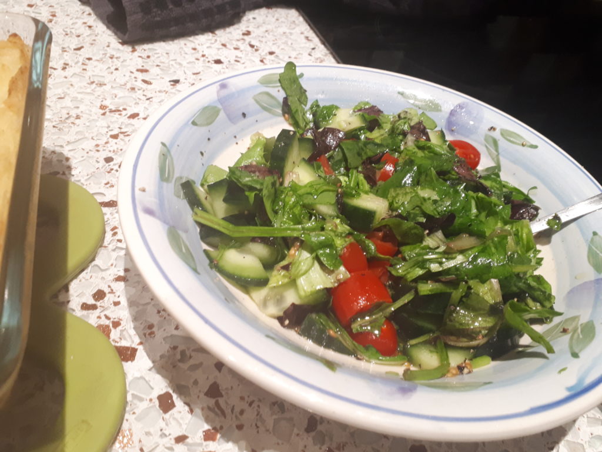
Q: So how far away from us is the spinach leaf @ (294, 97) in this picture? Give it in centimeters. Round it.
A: approx. 31 centimetres
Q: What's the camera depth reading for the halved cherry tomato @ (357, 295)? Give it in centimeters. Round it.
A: approx. 22 centimetres
